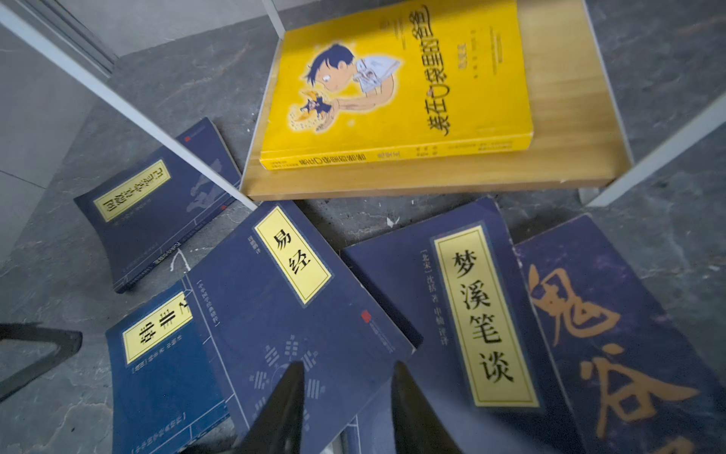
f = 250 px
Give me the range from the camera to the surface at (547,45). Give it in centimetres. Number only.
19.6
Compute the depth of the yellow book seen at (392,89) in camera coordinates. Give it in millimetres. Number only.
210
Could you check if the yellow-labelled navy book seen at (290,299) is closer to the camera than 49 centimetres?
yep
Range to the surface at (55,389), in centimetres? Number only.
27.6
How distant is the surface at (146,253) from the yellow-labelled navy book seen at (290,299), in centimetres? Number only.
20.4
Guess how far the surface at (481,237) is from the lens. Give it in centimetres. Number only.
15.5
